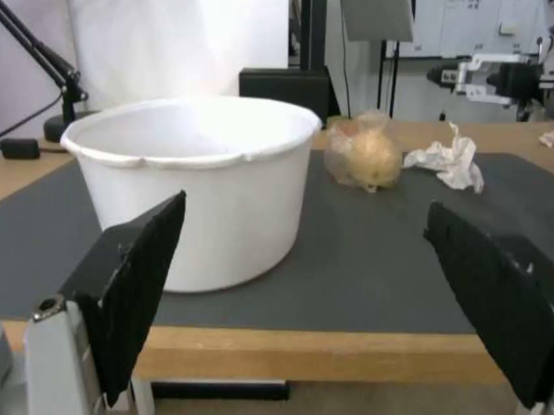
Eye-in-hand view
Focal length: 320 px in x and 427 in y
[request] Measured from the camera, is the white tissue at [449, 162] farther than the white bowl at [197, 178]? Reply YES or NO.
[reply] YES
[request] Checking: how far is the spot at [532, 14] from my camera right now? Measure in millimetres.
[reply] About 2703 mm
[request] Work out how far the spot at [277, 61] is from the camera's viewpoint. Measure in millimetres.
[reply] About 820 mm
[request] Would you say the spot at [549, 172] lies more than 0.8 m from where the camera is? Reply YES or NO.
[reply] NO
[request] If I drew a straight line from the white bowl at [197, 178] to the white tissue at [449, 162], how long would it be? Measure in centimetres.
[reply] About 37.9 cm
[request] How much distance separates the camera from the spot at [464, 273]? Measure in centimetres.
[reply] About 10.4 cm
